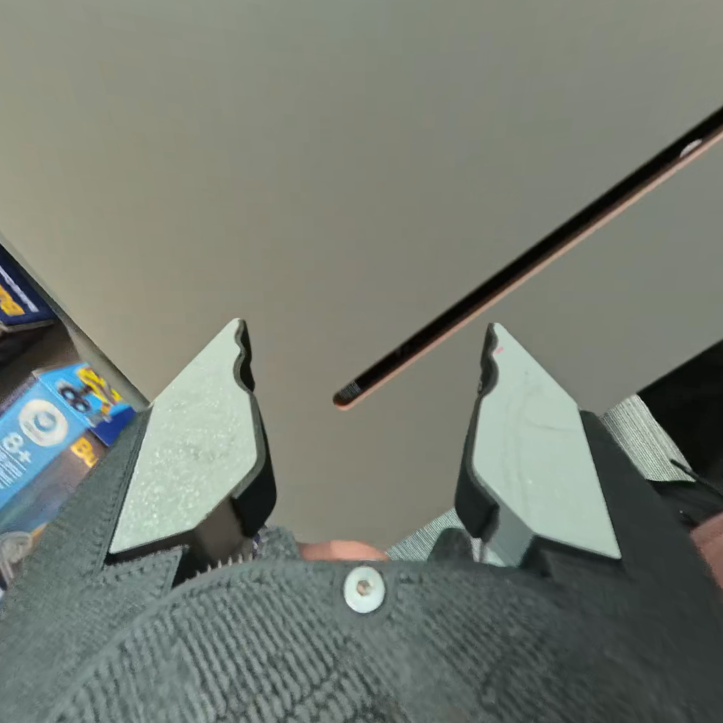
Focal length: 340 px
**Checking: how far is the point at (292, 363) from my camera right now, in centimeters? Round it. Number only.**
34

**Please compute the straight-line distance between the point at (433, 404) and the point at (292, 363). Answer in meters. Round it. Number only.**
0.15

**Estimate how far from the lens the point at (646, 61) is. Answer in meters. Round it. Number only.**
0.26

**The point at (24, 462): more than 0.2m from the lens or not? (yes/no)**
Yes

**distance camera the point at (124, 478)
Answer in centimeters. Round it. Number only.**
7

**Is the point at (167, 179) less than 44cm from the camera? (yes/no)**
Yes

